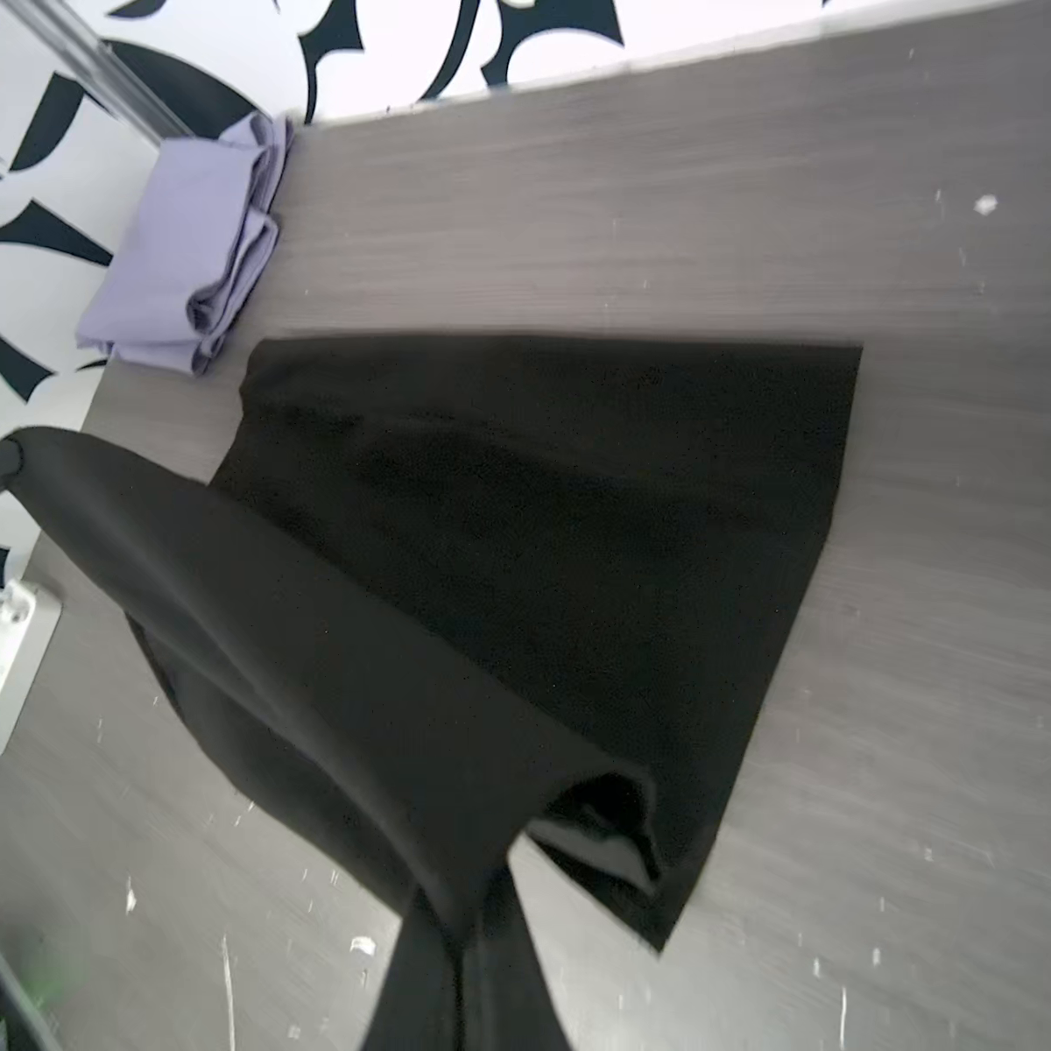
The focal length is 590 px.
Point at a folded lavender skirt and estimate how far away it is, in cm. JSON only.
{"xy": [188, 263], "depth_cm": 55.0}
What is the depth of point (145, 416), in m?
0.59
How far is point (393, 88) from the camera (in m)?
0.53
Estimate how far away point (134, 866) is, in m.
0.43
